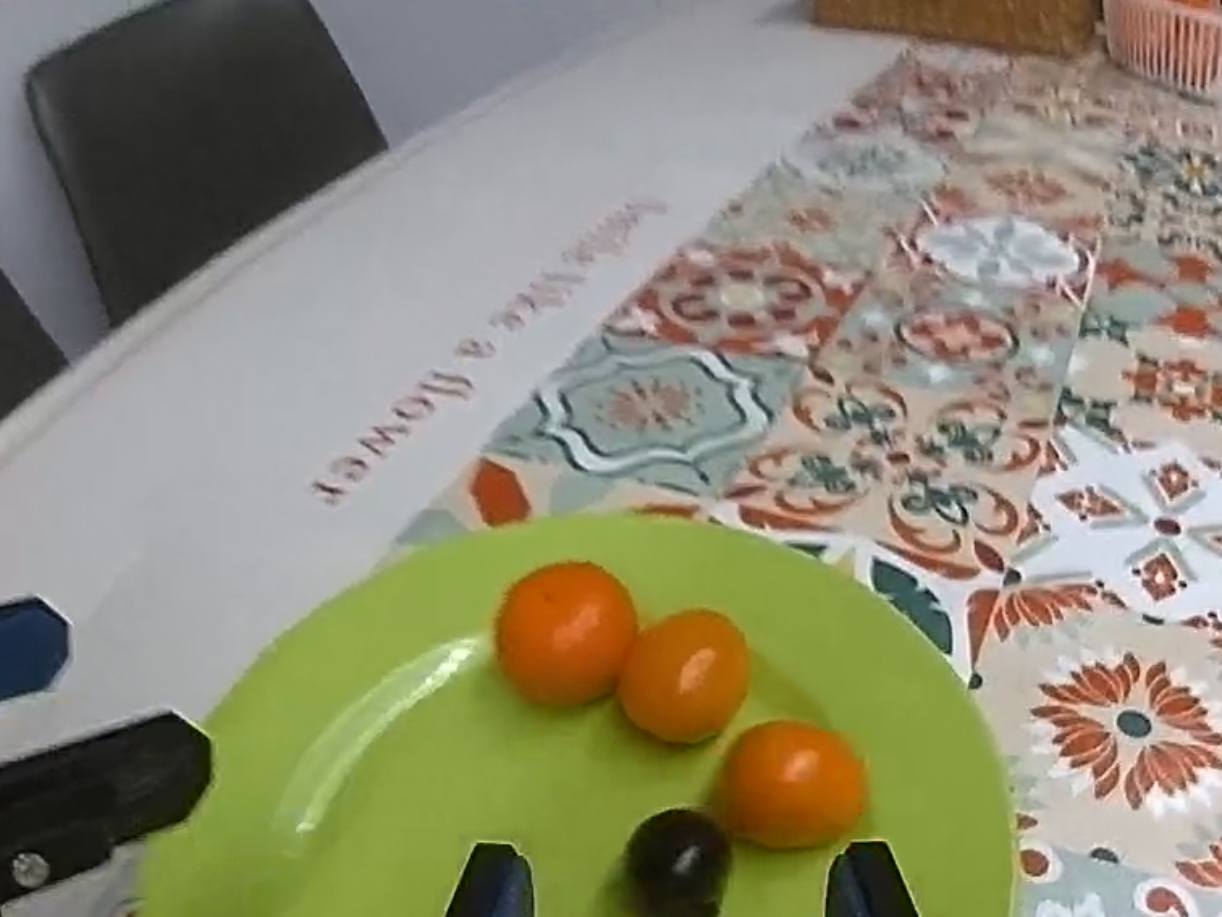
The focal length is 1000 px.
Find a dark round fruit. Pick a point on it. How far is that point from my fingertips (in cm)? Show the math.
Where the fingertips would meet: at (687, 876), depth: about 12.9 cm
Dark round fruit: at (678, 867), depth: about 21.6 cm
Ahead = object depth - fingertip depth = 21.6 - 12.9 = 8.7 cm
Right of the fingertips: about -0.1 cm
Down from the fingertips: about 2.2 cm
Total distance = sqrt(ahead^2 + right^2 + down^2) = sqrt(8.7^2 + (-0.1)^2 + 2.2^2) = 9.0 cm
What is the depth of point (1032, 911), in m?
0.225
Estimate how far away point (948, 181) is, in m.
0.523
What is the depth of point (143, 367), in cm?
47.1
